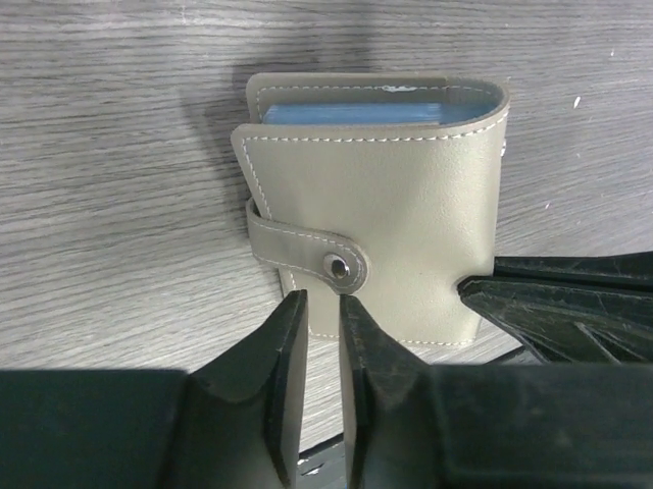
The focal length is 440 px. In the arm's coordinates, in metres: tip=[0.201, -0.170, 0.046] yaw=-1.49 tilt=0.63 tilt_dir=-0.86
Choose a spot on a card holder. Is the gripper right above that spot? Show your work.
Card holder: at (371, 206)
Spot straight below the gripper: (292, 272)
Offset right in the image ≈ 0.012 m
Offset up in the image ≈ 0.036 m
Image right, in the arm's axes = (cos(yaw), sin(yaw)) = (cos(-1.49), sin(-1.49)) = (0.081, -0.997)
Image up, in the arm's axes = (-sin(yaw), cos(yaw)) = (0.997, 0.081)
Move = offset right · image right + offset up · image up = 0.012 · (0.081, -0.997) + 0.036 · (0.997, 0.081) = (0.037, -0.009) m
Target = tip + move = (0.201, -0.170) + (0.037, -0.009) = (0.238, -0.179) m
Distance to move = √(0.037² + (-0.009)²) = 0.038 m
Lined up (within 0.02 m)? 0.038 ≥ 0.02, so no
